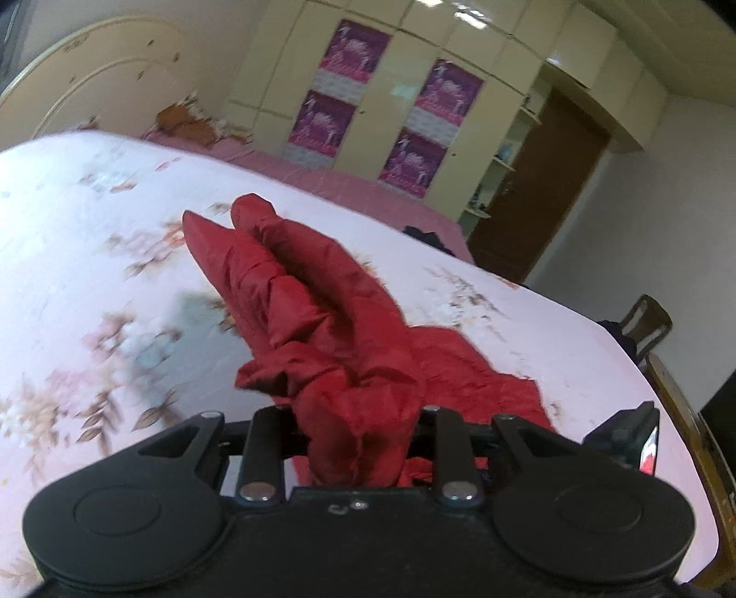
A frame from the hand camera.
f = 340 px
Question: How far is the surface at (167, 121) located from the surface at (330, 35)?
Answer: 1.29 meters

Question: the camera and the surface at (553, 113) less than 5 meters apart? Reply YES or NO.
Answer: YES

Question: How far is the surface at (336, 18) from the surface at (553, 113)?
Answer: 2.00 meters

